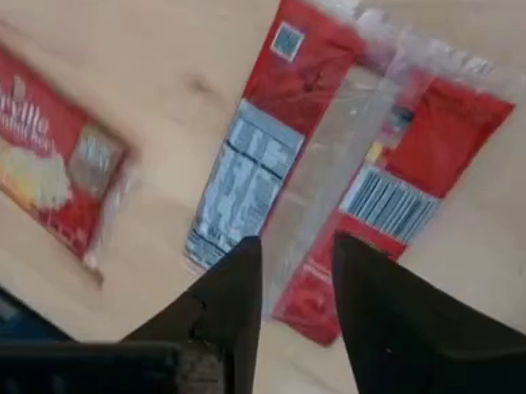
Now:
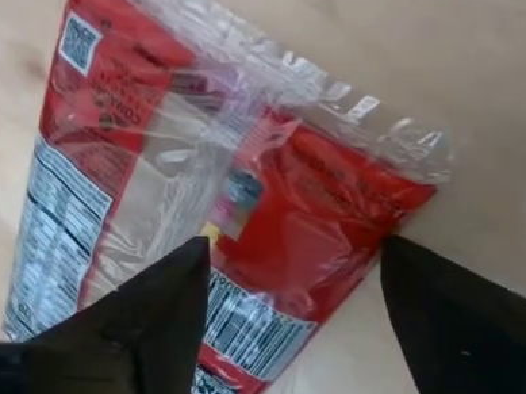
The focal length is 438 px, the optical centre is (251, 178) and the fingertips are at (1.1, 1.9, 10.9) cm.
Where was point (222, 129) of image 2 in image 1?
[388, 83]
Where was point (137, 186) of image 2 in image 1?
[325, 125]
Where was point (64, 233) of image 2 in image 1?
[260, 168]
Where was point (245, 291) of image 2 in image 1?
[399, 182]
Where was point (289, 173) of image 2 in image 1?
[430, 105]
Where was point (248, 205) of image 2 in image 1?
[404, 126]
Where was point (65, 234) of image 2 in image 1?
[261, 168]
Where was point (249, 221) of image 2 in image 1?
[404, 136]
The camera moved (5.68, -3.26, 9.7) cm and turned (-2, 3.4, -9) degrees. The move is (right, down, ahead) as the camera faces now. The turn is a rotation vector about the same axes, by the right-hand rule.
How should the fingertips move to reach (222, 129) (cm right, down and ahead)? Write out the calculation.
Same point in image 1: (388, 83)
Lens distortion: small
With the camera's turn undone = (388, 83) rotated by (2, -3.4, 9) degrees = (375, 89)
Shift in x = 375 - 222 = 153 px
Pixels from centre = 375 - 251 = 124 px
Depth = (focal length · move right - pixels from centre · move ahead) / shift = (438 · 5.68 - 124 · 9.7) / 153 = (2487.84 - 1202.8) / 153 = 1285.04 / 153 = 8.4 cm
Right of the camera = (x - centre x) · depth / focal length = (222 - 251) · 8.4 / 438 = -0.6 cm
Down from the camera = (y - centre y) · depth / focal length = (129 - 178) · 8.4 / 438 = -0.9 cm
Offset = (right, down, depth) - fingertips = (-0.6, -0.9, 8.4) - (1.1, 1.9, 10.9) = (-1.7, -2.8, -2.5) cm
Between the fingers? no
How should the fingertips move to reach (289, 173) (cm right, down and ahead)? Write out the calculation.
Same point in image 1: (430, 105)
Lens distortion: small
With the camera's turn undone = (430, 105) rotated by (2, -3.4, 9) degrees = (411, 118)
Shift in x = 411 - 289 = 122 px
Pixels from centre = 411 - 251 = 160 px
Depth = (focal length · move right - pixels from centre · move ahead) / shift = (438 · 5.68 - 160 · 9.7) / 122 = (2487.84 - 1552) / 122 = 935.84 / 122 = 7.7 cm
Right of the camera = (x - centre x) · depth / focal length = (289 - 251) · 7.7 / 438 = 0.7 cm
Down from the camera = (y - centre y) · depth / focal length = (173 - 178) · 7.7 / 438 = -0.1 cm
Offset = (right, down, depth) - fingertips = (0.7, -0.1, 7.7) - (1.1, 1.9, 10.9) = (-0.4, -2.0, -3.2) cm
Between the fingers? no
